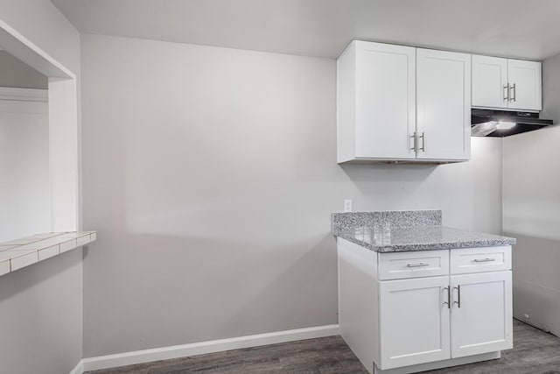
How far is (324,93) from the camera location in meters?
2.26

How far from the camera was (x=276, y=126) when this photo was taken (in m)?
2.18

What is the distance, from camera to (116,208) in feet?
6.30

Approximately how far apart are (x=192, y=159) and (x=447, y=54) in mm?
2183

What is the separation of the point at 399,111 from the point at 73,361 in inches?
113

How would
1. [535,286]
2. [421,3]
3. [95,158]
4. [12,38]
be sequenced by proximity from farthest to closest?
[535,286] → [95,158] → [421,3] → [12,38]

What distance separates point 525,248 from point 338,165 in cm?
191

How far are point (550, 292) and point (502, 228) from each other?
0.63m

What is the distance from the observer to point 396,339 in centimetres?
166

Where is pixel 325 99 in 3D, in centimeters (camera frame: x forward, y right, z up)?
(227, 39, 75)

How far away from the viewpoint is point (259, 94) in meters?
2.14

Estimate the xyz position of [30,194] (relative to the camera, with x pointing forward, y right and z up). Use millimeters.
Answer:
(2213, -2091, -66)

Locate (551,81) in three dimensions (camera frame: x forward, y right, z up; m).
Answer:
(2.28, 2.34, 0.91)

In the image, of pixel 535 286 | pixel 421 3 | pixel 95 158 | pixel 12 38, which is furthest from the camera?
pixel 535 286

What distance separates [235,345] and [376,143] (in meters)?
1.91

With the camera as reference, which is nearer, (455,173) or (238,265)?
(238,265)

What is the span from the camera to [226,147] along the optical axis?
2.09 metres

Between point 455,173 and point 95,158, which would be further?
point 455,173

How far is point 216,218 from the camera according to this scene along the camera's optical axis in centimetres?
207

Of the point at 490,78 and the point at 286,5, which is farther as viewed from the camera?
the point at 490,78

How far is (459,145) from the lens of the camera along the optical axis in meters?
2.14

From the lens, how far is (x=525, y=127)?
7.50 feet

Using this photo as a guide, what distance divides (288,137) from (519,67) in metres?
2.10
